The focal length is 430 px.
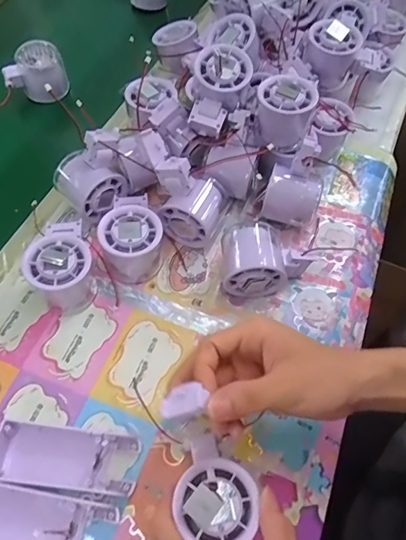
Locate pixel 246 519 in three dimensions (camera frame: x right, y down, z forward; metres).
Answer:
(0.029, 0.169, 0.293)

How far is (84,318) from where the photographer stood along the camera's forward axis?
412 millimetres

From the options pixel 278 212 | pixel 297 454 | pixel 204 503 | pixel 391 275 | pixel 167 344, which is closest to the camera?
pixel 204 503

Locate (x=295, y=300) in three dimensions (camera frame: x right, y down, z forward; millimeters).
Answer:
(92, 30, 431)

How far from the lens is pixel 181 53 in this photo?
54.9 centimetres

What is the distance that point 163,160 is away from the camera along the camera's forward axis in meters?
0.42

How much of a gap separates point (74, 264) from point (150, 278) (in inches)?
3.25

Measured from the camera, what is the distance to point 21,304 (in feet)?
1.36

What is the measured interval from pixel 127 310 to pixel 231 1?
1.271 feet

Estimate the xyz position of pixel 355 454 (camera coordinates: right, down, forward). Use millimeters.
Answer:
(171, 206, 485)

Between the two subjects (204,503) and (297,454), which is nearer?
(204,503)

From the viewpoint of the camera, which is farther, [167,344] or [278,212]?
[278,212]

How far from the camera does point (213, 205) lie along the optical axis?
17.19 inches

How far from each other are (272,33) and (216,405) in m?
0.45

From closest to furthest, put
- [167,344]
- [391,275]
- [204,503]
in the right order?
[204,503], [167,344], [391,275]

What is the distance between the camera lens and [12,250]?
0.46 meters

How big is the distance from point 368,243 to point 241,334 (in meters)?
0.24

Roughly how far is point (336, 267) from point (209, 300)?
139 mm

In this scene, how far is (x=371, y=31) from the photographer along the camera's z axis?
540 millimetres

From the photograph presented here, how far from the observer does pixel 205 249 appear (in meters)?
0.46

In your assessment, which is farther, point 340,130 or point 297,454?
point 340,130

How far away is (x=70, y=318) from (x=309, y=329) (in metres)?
0.23

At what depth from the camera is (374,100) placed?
573 millimetres
